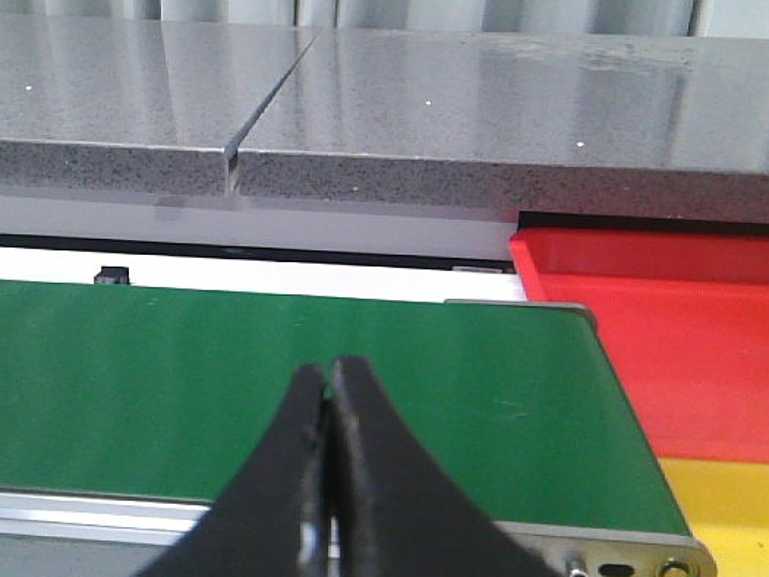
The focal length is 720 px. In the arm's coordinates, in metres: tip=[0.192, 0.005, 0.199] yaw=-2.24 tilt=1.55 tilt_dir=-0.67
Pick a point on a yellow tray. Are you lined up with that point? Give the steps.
Yellow tray: pixel (740, 507)
Going straight down, the gripper lands: below the picture
Error right in the picture ≈ 0.188 m
Error up in the picture ≈ 0.167 m
Picture right, in the arm's axes = (cos(yaw), sin(yaw)) = (cos(-2.24), sin(-2.24)) = (-0.620, -0.784)
Picture up, in the arm's axes = (-sin(yaw), cos(yaw)) = (0.784, -0.620)
Move = error right × picture right + error up × picture up = 0.188 × (-0.620, -0.784) + 0.167 × (0.784, -0.620) = (0.014, -0.251) m
Goal = tip + move = (0.192, 0.005) + (0.014, -0.251) = (0.206, -0.246) m
Distance to move = √(0.014² + (-0.251)²) = 0.251 m
Lined up (within 0.02 m)? 0.251 ≥ 0.02, so no
